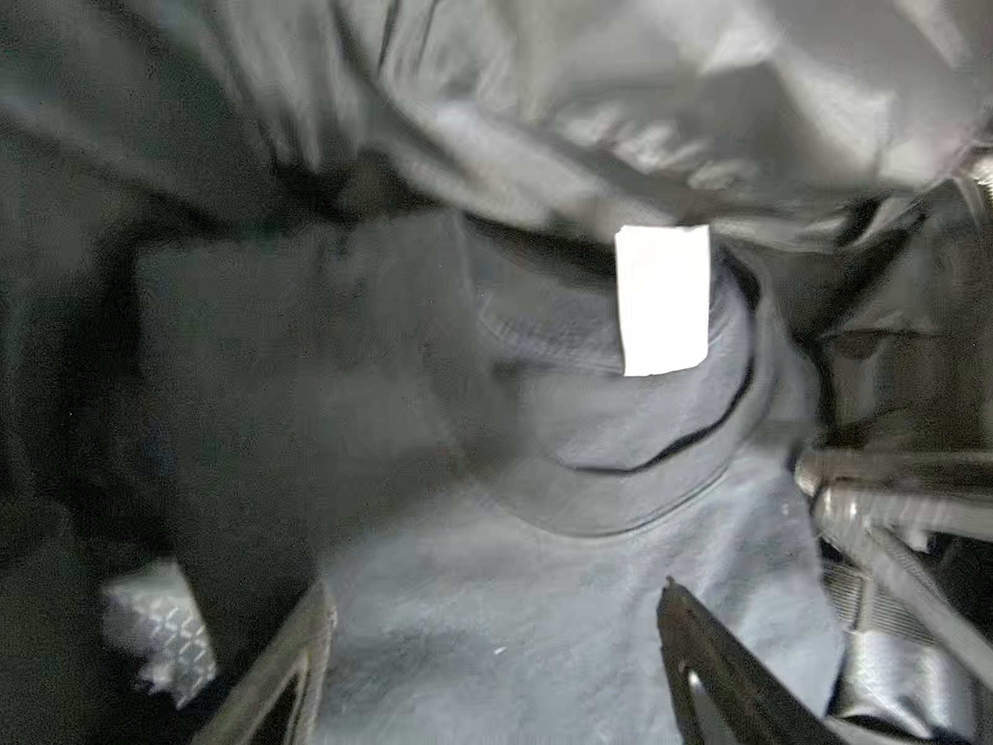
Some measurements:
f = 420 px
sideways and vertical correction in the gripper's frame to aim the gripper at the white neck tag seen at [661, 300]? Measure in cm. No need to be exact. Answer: The in-plane displacement from the gripper axis to the white neck tag seen at [661, 300] amounts to 6 cm to the right and 4 cm up.
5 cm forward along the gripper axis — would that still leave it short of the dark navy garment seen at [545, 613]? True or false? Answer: False
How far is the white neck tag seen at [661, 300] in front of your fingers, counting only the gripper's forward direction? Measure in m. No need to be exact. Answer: The white neck tag seen at [661, 300]: 0.08 m.
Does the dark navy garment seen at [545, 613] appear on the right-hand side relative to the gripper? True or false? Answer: True
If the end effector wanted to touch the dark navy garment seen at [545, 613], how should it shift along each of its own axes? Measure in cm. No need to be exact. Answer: Move the gripper 2 cm to the right, 4 cm down and 2 cm forward.
